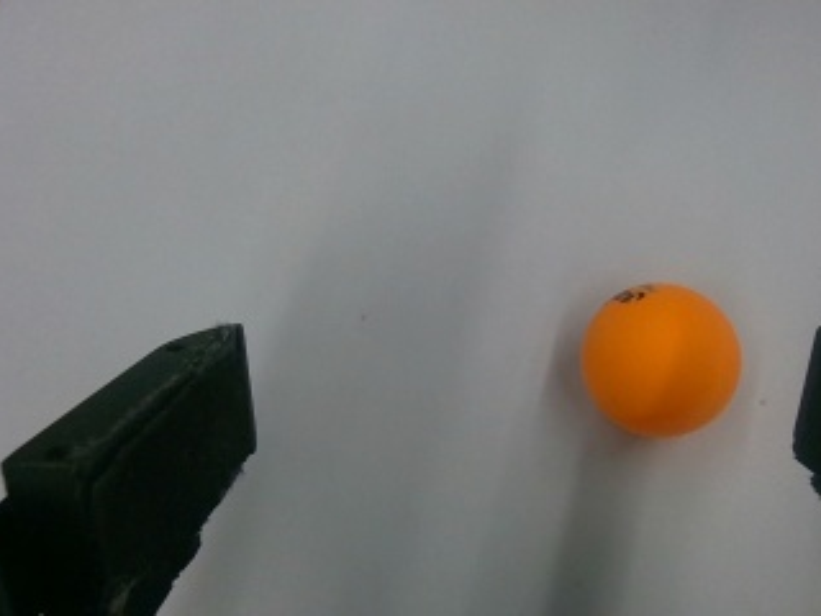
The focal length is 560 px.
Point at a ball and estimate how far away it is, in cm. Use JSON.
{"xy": [663, 358], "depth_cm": 13.4}
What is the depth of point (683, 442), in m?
0.163
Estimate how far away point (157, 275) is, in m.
0.215
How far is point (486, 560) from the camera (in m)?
0.164
